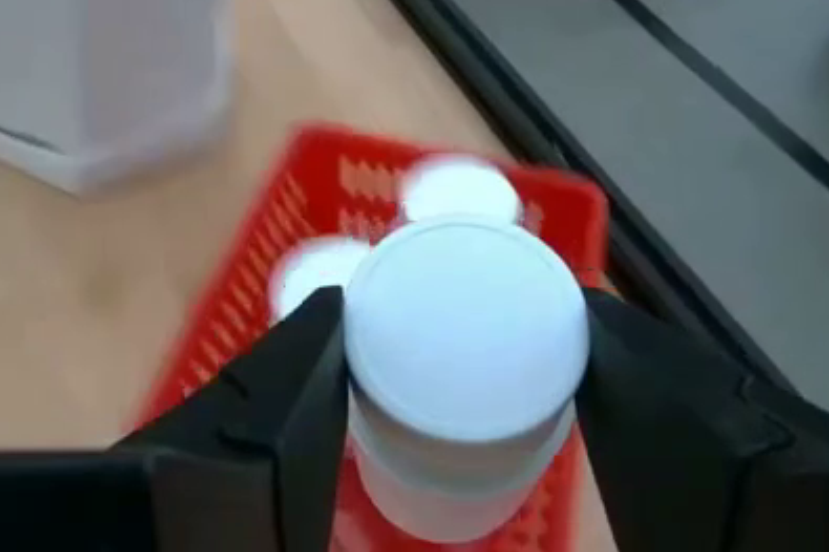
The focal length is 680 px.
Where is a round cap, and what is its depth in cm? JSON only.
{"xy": [462, 296], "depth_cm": 9.8}
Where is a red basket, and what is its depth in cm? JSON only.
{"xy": [328, 196], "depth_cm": 25.1}
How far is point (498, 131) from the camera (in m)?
0.324
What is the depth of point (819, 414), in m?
0.066
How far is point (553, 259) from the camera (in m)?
0.101
